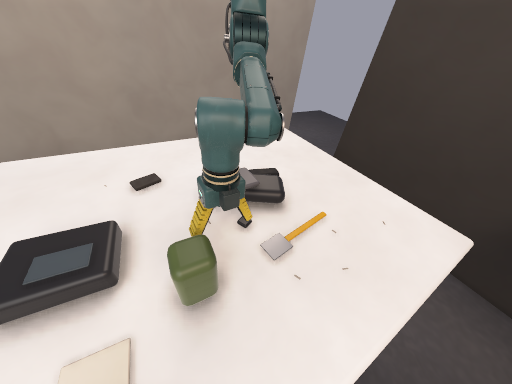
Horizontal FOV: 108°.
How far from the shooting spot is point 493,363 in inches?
37.11

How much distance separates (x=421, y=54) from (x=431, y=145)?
0.572m

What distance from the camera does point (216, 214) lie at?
55.2 cm

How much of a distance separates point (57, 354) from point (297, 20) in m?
2.949

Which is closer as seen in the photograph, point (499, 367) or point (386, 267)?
point (386, 267)

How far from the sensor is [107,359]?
289 mm

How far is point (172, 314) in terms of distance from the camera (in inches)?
13.68

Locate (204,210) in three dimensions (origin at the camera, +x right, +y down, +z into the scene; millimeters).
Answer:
(-96, 35, 347)

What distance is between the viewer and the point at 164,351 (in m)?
0.306

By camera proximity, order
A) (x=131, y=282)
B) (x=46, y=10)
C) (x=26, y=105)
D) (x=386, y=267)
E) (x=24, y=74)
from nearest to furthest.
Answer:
(x=131, y=282) → (x=386, y=267) → (x=46, y=10) → (x=24, y=74) → (x=26, y=105)

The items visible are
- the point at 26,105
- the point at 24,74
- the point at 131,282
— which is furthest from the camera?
the point at 26,105

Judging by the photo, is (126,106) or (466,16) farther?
(126,106)

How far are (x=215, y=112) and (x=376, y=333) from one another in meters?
0.484

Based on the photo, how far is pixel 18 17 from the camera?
1.215 metres

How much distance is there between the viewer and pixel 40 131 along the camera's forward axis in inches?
62.01

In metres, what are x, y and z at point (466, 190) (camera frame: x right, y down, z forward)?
(1.302, -0.009, 1.146)

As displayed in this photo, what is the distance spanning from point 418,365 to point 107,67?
112.60 inches

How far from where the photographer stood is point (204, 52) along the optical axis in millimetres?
1833

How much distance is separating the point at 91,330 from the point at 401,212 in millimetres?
867

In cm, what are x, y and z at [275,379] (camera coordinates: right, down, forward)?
(3.1, 29.7, 29.4)

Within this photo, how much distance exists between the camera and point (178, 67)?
1798 millimetres

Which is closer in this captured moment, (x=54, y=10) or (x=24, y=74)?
(x=54, y=10)

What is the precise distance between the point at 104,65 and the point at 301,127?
2809 mm
